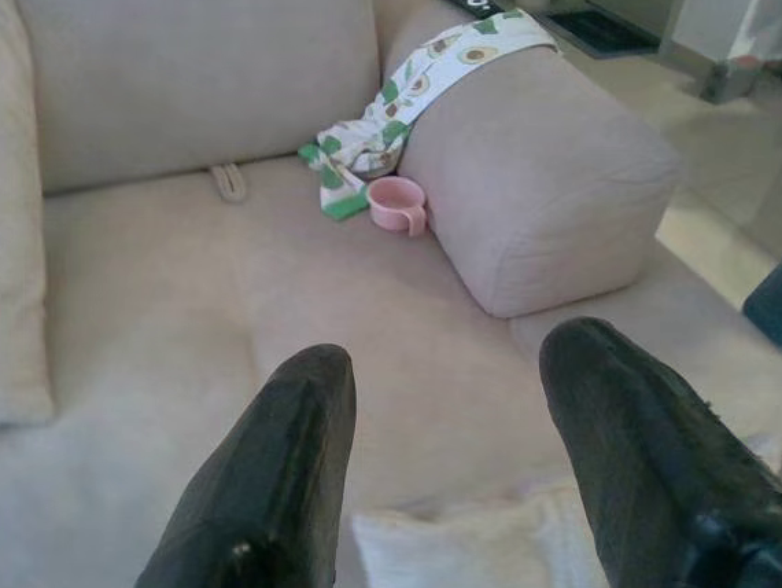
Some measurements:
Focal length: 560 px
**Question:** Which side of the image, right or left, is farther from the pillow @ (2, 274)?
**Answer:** Right

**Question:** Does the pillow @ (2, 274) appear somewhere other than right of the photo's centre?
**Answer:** Yes

